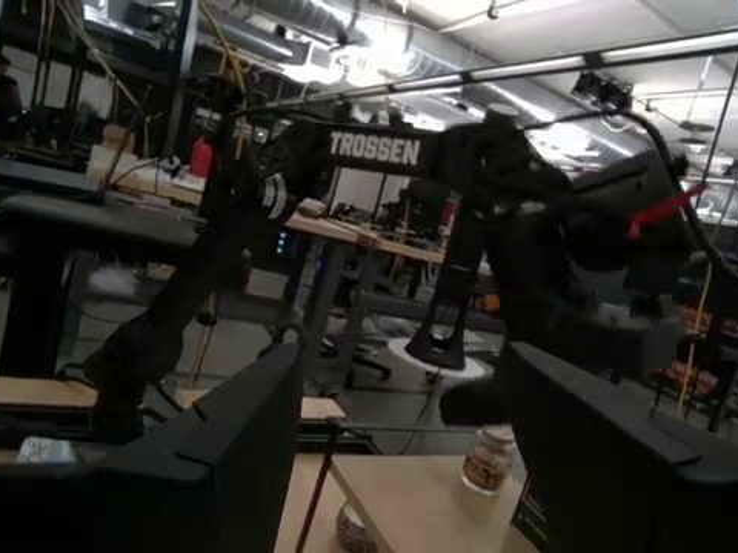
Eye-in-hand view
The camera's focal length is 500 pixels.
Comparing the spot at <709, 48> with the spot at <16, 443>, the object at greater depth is the spot at <709, 48>.
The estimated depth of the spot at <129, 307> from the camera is 8.2 feet.
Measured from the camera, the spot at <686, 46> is 8.8 feet away.
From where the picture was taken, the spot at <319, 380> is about 9.0 feet away.
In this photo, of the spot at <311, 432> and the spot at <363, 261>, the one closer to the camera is the spot at <311, 432>.
